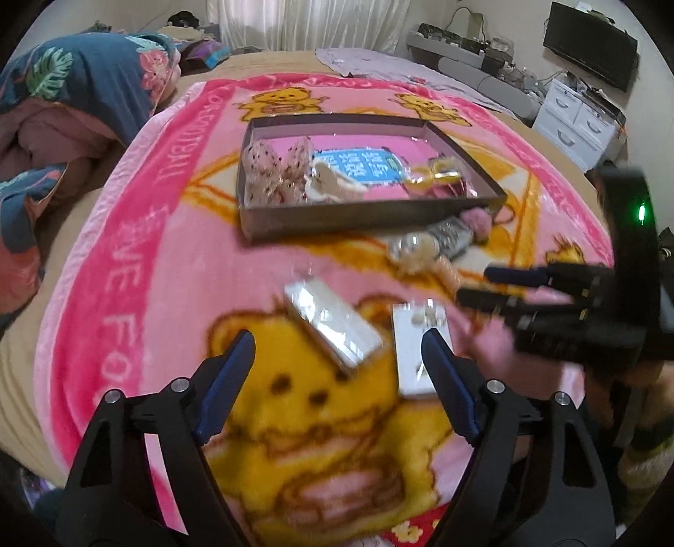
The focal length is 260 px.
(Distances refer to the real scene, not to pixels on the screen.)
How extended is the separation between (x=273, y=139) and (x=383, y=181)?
18.5 centimetres

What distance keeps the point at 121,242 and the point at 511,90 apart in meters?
2.19

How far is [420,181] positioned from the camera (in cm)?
28.1

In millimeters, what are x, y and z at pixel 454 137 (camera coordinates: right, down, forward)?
(242, -267, 445)

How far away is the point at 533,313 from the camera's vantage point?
11.7 centimetres

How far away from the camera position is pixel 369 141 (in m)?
0.37

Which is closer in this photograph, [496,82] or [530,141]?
[530,141]

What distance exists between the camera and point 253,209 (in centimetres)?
20.0

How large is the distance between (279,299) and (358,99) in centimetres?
53.3

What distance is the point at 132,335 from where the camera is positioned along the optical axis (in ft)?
0.53

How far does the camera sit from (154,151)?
33.0cm

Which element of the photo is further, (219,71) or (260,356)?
(219,71)

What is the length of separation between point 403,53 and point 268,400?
10.788 feet

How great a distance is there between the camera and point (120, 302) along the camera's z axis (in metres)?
0.17

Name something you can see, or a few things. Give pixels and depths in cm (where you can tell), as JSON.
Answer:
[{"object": "shallow grey box", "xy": [362, 219], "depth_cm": 23.5}, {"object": "folded floral quilt", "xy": [63, 105]}, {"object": "dark monitor", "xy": [589, 46]}]

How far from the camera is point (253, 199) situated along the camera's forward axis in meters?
0.23

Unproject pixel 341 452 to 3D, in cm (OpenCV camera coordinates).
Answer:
(0.3, 11.4, 13.1)

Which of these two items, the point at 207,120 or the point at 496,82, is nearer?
the point at 207,120
